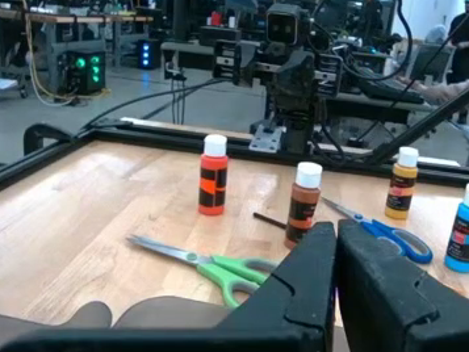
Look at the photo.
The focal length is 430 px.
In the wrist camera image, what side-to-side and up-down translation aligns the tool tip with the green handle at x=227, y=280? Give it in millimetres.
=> 73mm left, then 185mm down
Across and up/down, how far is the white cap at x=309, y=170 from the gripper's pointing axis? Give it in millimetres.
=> 5mm right, then 113mm down
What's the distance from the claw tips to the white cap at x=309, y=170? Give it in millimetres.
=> 357mm
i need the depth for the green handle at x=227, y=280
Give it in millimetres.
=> 397mm
